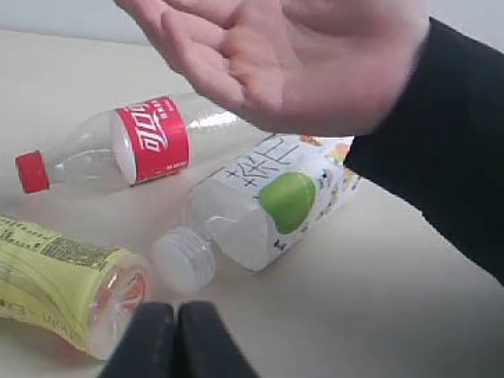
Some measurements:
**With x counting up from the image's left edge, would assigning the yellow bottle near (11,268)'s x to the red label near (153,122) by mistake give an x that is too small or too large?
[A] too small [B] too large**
A

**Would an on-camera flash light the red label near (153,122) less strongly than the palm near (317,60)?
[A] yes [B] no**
A

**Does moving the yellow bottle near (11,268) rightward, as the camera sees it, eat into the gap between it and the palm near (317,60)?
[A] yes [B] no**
A

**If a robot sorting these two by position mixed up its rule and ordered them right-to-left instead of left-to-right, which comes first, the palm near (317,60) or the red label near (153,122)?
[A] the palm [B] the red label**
A

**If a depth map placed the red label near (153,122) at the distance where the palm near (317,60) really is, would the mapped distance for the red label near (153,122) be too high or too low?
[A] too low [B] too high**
A

